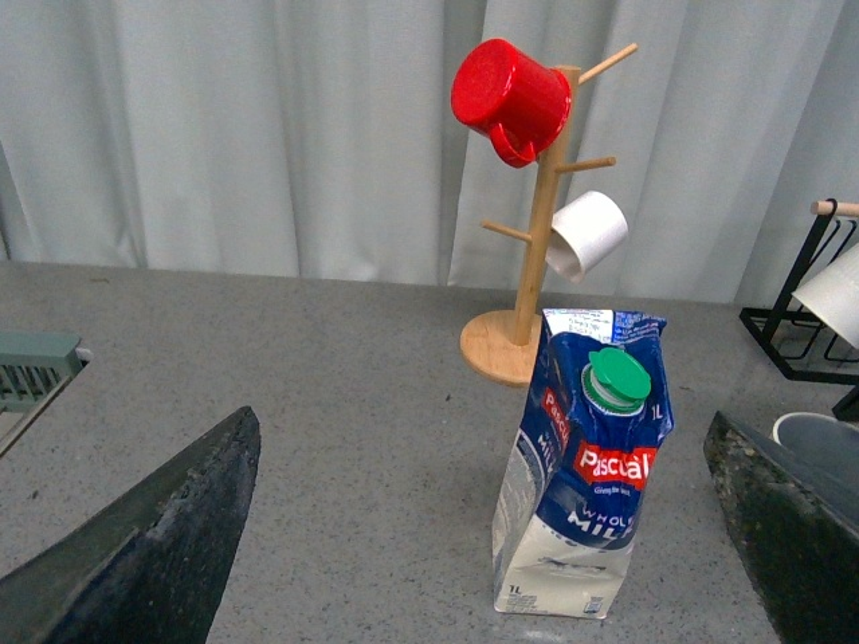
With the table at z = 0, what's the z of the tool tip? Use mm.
275 millimeters

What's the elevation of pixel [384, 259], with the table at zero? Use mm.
32 millimeters

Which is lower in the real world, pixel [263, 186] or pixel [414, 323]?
Pixel [414, 323]

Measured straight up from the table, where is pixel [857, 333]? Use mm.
78 millimeters

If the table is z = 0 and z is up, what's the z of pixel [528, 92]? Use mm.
277 millimeters

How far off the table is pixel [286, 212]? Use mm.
88 millimeters

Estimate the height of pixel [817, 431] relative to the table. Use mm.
84 millimeters

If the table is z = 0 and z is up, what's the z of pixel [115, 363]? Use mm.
0 millimeters

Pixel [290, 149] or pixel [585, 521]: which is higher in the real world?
Pixel [290, 149]

